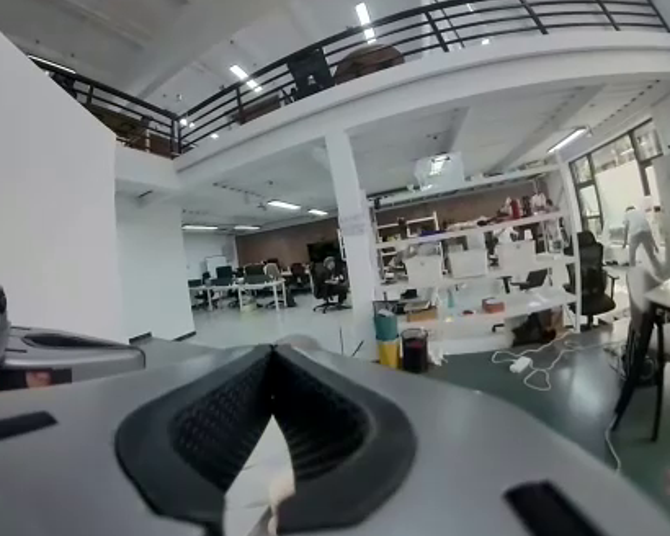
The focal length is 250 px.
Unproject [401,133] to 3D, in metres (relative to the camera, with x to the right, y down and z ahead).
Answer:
(1.003, -1.842, 3.201)

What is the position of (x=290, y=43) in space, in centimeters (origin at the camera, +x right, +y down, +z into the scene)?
(-77.0, -518.7, 426.3)

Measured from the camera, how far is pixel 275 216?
6.13m

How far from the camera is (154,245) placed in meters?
3.71

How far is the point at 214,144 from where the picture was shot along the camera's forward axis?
260.2cm

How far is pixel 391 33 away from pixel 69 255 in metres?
3.67

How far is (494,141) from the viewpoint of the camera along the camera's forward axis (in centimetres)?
357.7

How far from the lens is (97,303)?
2.845 ft

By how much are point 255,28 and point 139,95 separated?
2974mm

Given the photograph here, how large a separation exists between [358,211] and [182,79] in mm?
5981

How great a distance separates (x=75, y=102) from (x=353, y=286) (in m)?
2.55

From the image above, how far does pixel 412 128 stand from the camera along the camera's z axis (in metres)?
3.07

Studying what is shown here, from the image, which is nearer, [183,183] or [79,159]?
[79,159]

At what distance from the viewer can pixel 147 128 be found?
2589 mm

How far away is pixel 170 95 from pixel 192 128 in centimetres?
334.9

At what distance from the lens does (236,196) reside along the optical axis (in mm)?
4378

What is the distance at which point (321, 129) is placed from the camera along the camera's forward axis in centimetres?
234.6

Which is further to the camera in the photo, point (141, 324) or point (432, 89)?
point (141, 324)

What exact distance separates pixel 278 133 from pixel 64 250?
2.39m

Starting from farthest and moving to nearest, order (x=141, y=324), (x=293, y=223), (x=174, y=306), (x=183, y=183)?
(x=293, y=223)
(x=174, y=306)
(x=141, y=324)
(x=183, y=183)

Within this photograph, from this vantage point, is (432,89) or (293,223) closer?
(432,89)

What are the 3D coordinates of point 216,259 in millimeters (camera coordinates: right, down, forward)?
(-2986, -170, 5790)

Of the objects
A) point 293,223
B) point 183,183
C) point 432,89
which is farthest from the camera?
point 293,223
